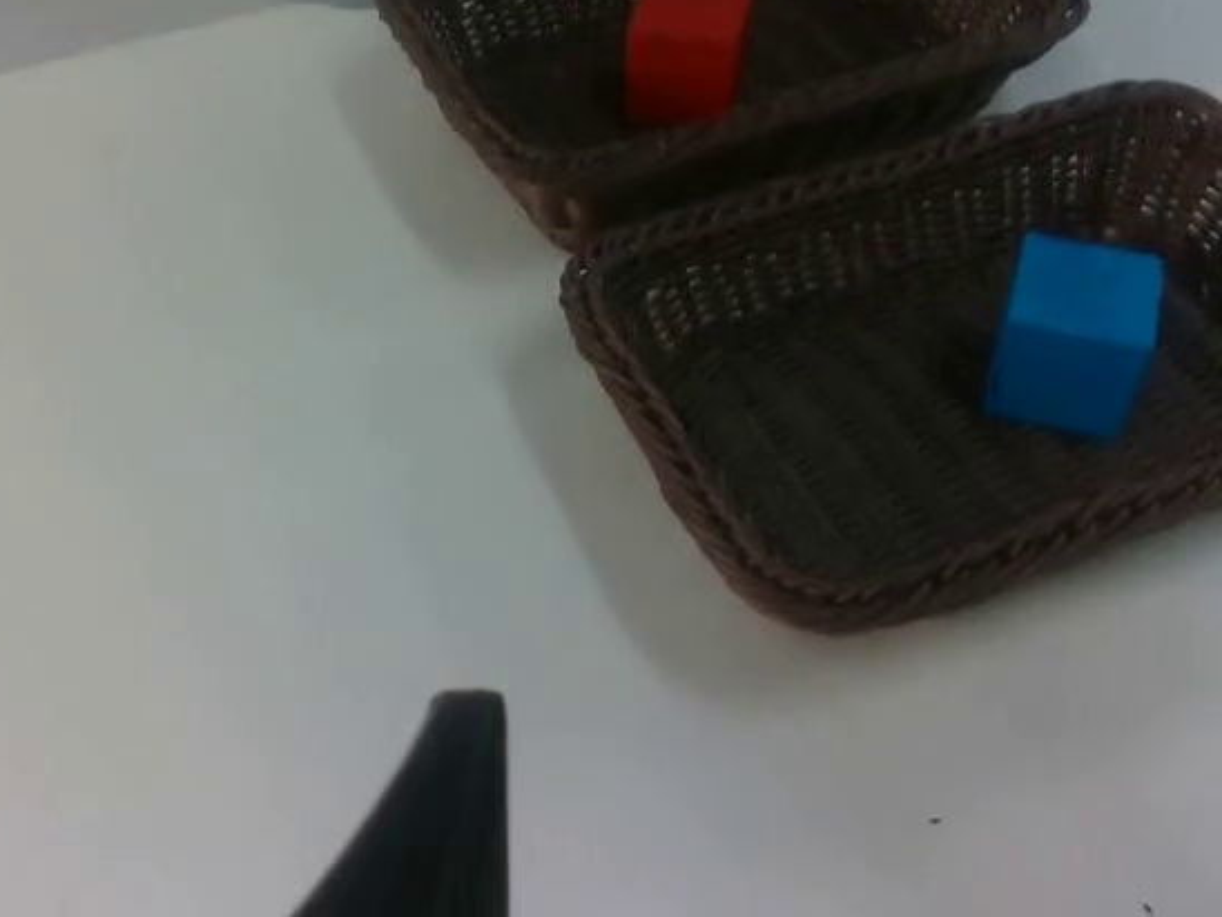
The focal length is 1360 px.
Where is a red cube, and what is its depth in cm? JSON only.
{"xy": [690, 25], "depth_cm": 60.8}
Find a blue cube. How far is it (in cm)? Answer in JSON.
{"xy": [1075, 346], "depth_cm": 48.4}
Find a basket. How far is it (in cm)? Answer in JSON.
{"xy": [788, 338], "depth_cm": 55.5}
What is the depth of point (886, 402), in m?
0.53
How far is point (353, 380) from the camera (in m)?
0.57
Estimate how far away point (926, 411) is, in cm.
52.6
